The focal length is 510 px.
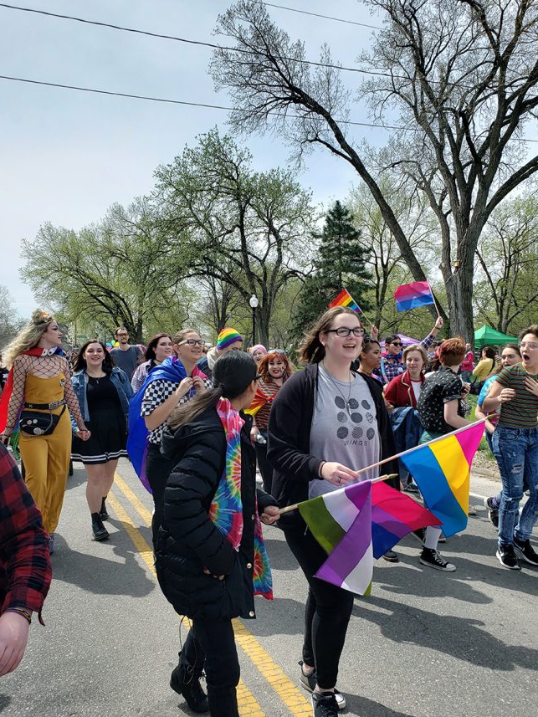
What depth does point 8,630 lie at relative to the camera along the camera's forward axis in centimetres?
142

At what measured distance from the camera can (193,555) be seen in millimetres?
2043

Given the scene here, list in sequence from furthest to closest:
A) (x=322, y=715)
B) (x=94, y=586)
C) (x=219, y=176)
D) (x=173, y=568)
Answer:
(x=219, y=176) → (x=94, y=586) → (x=322, y=715) → (x=173, y=568)

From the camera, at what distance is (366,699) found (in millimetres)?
2720

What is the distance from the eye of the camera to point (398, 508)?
272 centimetres

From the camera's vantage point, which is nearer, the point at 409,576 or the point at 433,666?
the point at 433,666

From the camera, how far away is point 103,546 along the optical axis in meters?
5.06

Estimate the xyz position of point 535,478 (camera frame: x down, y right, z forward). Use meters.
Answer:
(1.05, 2.34, 4.49)

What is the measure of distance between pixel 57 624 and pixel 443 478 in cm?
280

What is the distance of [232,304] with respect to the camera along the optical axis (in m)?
47.5

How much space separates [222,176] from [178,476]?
28.3 metres

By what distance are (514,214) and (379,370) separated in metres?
31.3

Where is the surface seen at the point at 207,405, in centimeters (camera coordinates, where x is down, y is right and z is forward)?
(20, -26, 216)

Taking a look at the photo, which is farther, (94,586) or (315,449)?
(94,586)

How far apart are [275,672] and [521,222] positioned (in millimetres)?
36889

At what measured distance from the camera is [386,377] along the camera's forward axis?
24.6ft

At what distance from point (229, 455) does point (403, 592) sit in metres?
2.72

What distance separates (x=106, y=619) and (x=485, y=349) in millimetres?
12021

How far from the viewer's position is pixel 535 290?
35657mm

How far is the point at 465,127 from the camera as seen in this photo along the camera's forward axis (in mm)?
15843

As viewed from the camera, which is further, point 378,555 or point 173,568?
point 378,555

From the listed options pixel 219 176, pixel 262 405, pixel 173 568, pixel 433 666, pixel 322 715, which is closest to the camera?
pixel 173 568

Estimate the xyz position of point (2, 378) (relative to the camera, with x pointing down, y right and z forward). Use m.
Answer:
(0.55, -7.37, 14.19)
